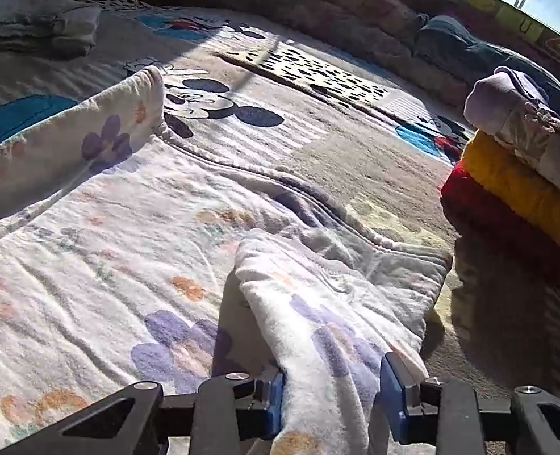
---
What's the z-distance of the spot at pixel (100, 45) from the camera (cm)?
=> 55.6 centimetres
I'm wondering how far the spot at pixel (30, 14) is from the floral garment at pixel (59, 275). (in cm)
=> 51.4 centimetres
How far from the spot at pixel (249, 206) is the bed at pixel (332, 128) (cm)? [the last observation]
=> 27.6 centimetres
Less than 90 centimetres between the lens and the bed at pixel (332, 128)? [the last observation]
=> yep
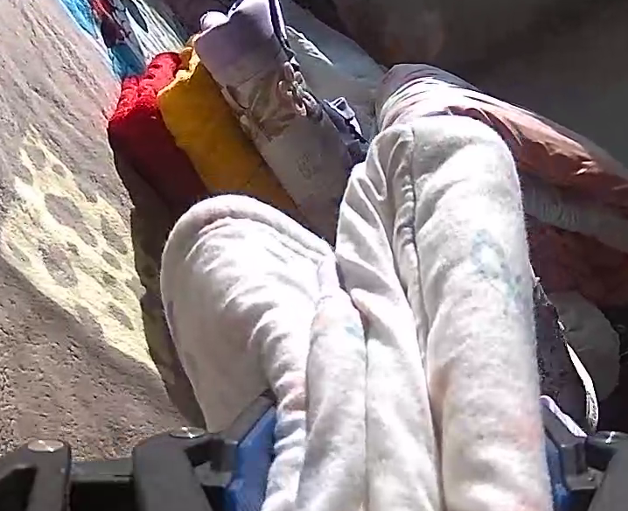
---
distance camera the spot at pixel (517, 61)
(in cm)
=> 202.7 centimetres
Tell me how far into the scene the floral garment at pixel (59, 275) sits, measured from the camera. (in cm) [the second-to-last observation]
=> 19.1 centimetres
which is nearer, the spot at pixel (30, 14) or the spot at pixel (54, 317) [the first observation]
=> the spot at pixel (54, 317)
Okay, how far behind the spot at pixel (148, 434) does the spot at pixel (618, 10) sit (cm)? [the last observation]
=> 165.1 centimetres
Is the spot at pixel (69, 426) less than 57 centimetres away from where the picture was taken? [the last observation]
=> yep
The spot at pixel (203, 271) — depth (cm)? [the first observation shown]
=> 22.4 centimetres
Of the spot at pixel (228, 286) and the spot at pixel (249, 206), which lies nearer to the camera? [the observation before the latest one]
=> the spot at pixel (228, 286)
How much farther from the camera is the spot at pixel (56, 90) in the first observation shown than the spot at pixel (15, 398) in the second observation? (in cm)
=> 15.0 centimetres
